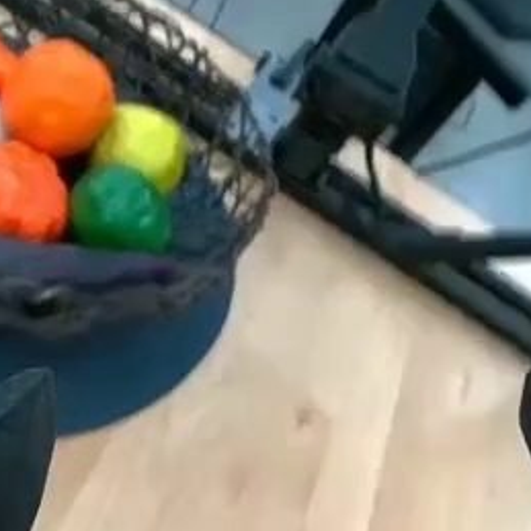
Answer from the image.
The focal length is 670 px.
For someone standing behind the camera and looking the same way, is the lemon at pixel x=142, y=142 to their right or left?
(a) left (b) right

(a) left

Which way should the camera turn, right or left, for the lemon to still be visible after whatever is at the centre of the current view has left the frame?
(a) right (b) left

(b) left

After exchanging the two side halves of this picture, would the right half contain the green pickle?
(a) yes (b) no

(a) yes

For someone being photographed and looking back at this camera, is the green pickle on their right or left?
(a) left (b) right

(b) right

